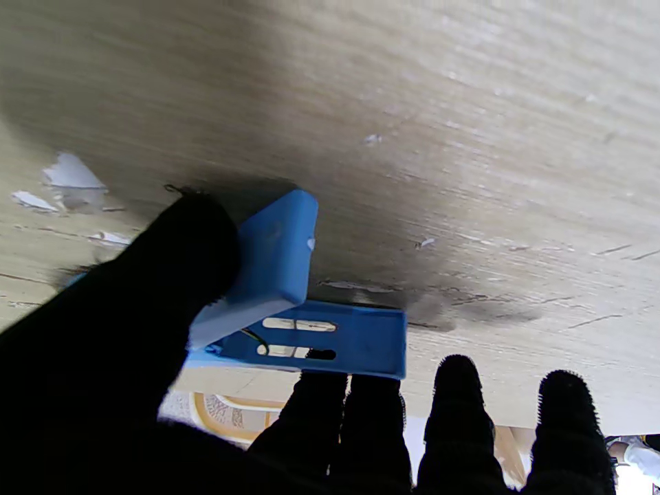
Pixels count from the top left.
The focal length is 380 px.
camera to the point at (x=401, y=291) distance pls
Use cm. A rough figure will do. 14 cm
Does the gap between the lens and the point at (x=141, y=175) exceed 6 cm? yep
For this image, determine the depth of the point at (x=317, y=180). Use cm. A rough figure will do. 9 cm
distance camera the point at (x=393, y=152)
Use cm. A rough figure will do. 8 cm
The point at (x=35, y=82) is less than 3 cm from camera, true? nope
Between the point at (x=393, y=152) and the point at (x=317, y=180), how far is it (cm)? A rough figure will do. 2 cm
